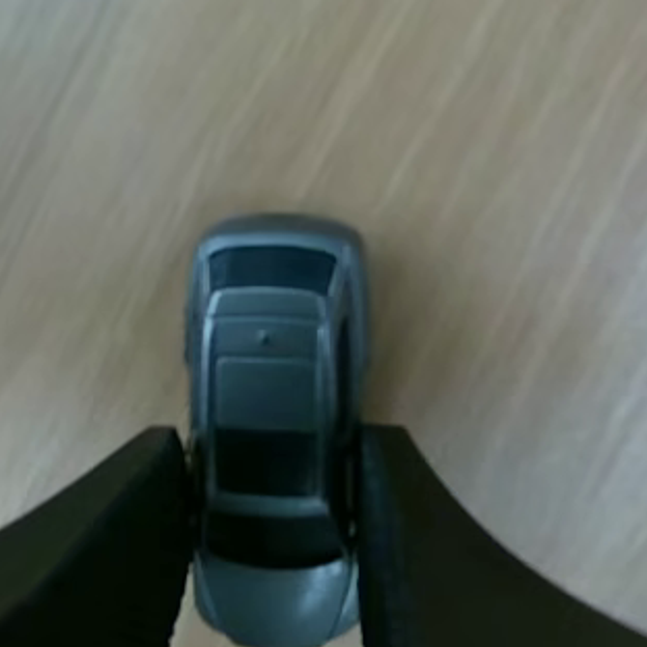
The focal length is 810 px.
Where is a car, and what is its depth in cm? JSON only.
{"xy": [278, 280], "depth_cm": 10.6}
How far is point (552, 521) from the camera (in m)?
0.14
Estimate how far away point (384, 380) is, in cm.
13.2
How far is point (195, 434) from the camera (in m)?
0.11
